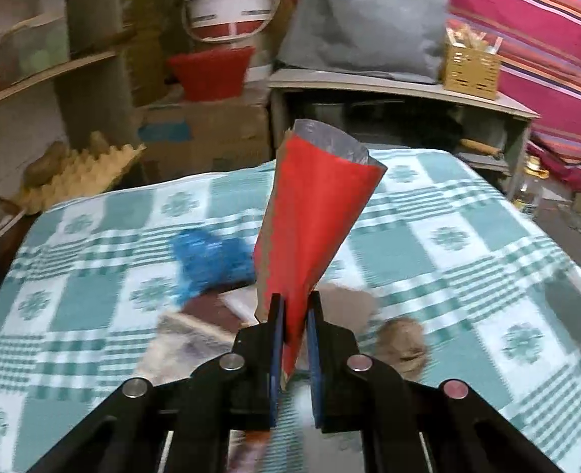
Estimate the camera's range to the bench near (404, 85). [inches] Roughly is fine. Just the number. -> 28
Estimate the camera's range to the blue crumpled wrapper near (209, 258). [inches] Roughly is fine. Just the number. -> 8
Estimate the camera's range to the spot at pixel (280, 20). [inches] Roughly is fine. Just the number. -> 33
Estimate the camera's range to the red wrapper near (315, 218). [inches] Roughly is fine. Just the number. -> 4
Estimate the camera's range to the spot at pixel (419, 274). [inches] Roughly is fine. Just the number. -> 11
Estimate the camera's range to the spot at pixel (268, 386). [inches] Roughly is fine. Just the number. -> 3
